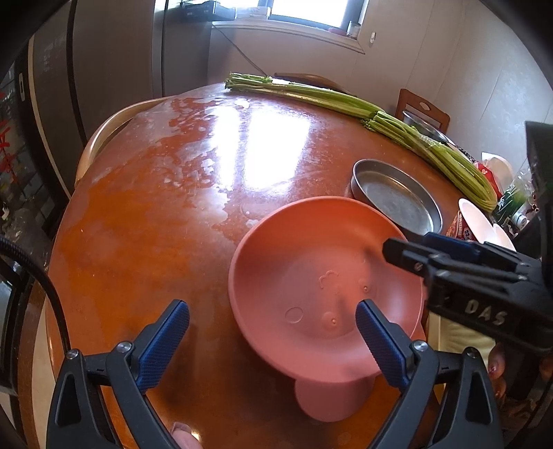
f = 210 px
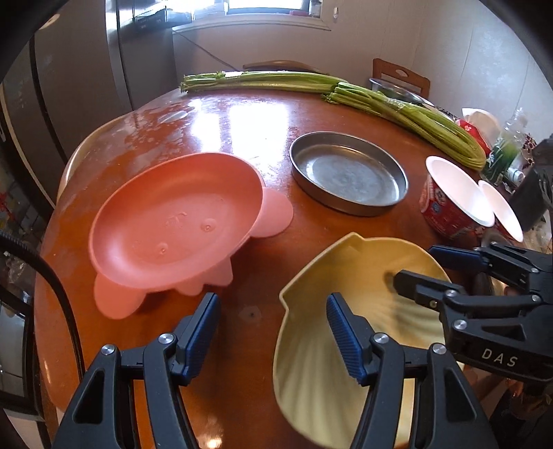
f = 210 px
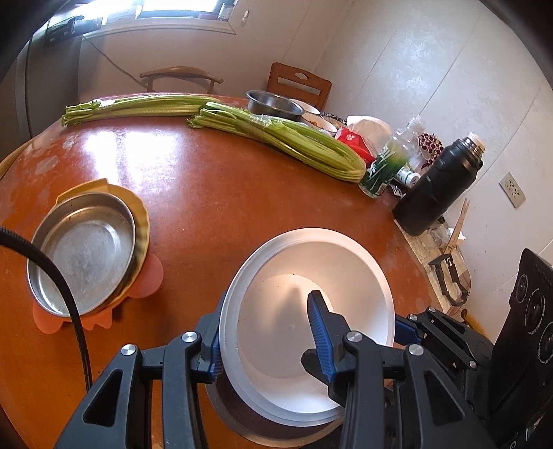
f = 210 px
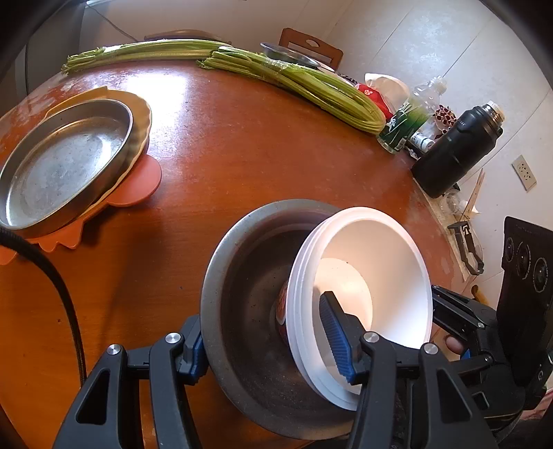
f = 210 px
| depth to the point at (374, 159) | 13.3 inches |
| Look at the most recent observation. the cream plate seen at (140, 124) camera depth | 4.7 inches |
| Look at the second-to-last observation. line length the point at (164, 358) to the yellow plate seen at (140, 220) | 6.4 inches |
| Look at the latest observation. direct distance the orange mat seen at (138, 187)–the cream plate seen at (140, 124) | 2.2 inches |
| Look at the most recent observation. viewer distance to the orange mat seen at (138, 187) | 4.5 inches |
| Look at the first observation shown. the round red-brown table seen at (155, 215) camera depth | 6.6 inches |
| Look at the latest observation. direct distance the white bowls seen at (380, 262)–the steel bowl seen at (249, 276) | 3.6 inches |
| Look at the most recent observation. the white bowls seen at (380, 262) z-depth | 5.3 inches |
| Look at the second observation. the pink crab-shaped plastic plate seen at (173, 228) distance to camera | 6.5 inches |
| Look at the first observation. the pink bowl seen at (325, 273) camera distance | 6.3 inches |
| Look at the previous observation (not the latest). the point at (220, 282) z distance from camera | 8.8 inches |
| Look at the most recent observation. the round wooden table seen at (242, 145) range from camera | 8.4 inches |
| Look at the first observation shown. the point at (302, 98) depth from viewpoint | 16.8 inches |
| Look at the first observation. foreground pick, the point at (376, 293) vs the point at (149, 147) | The point at (376, 293) |
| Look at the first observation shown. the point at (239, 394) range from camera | 4.0 inches |
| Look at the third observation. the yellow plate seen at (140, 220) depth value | 7.0 inches |
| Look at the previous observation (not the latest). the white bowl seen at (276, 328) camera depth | 5.2 inches |
